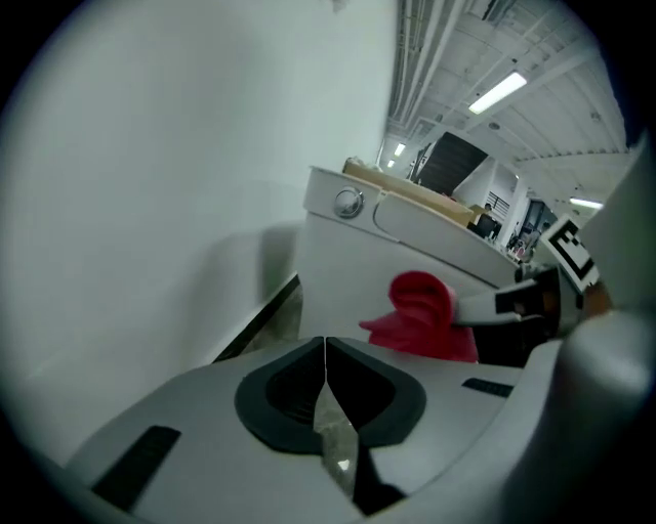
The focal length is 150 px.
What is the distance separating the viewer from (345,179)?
0.203 metres

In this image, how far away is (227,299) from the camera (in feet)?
0.960

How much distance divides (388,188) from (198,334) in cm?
95.9

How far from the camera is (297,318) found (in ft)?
1.904

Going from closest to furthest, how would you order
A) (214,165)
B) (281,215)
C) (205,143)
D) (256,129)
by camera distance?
(205,143) → (214,165) → (256,129) → (281,215)

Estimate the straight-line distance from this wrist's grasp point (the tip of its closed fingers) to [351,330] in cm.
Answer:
23.8

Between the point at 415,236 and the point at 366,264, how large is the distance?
0.284 feet

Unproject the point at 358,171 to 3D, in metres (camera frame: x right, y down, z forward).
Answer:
(0.188, -0.516, 0.771)

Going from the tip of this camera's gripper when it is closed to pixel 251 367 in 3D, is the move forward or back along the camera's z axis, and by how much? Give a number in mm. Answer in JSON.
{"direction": "back", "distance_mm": 45}

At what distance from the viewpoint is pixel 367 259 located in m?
0.243

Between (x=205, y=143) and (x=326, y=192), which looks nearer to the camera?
(x=205, y=143)

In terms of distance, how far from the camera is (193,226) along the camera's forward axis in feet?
0.556

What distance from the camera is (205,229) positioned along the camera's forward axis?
19.1 centimetres

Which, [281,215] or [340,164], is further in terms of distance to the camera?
[340,164]

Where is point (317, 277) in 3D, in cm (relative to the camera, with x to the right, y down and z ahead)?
(-1.3, 2.6, 29.6)

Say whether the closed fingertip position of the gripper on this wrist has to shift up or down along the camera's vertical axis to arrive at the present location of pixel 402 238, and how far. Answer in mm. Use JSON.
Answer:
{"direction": "up", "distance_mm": 90}

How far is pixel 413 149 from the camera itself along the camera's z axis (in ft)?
11.665

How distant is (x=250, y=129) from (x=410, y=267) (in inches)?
13.01

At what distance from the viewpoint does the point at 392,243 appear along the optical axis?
216mm

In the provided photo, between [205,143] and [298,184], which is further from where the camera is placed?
[298,184]

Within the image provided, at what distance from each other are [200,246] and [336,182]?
22.1cm

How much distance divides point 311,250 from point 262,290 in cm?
24.4

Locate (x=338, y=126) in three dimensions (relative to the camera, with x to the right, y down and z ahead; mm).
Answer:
(56, -536, 481)

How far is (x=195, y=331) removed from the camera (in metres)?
0.221

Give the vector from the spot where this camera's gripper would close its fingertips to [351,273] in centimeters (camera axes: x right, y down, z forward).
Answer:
(3.8, -3.7, 15.5)

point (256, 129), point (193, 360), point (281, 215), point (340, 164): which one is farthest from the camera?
point (340, 164)

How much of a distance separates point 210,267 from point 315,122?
0.435m
